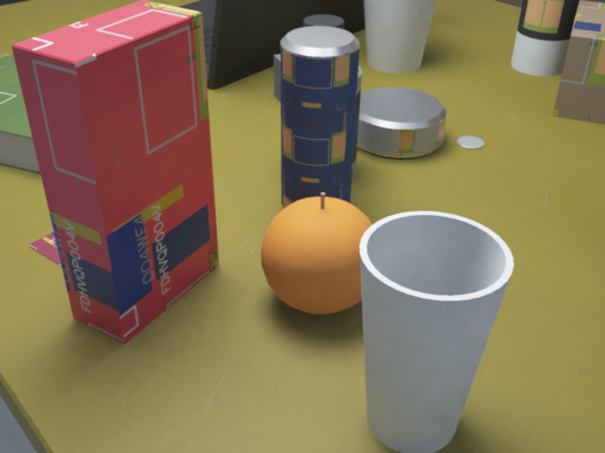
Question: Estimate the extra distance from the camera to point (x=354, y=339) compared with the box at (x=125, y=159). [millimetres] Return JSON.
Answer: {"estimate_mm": 55}

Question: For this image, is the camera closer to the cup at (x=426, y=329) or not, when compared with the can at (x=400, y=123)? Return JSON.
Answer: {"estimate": true}

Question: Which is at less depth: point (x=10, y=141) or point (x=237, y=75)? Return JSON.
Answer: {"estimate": "point (x=10, y=141)"}

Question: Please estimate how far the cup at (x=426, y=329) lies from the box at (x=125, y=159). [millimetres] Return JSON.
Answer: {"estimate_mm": 177}

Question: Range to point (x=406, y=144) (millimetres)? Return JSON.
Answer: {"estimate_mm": 588}

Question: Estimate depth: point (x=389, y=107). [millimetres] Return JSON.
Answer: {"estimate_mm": 607}

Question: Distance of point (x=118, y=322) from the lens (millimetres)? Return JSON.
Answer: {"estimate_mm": 397}

